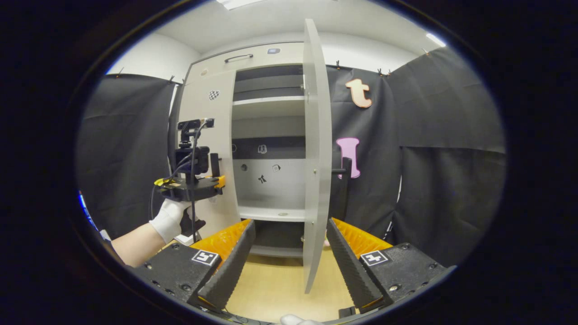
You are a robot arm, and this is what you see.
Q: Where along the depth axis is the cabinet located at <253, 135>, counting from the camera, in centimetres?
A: 73.8 centimetres
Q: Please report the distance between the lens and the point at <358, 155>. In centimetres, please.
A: 78.8 centimetres
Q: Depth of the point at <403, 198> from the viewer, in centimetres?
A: 78.4 centimetres
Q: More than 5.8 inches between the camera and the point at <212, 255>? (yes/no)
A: No
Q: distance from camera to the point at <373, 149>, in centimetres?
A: 77.4 centimetres
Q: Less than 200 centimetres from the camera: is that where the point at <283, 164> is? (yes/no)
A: Yes
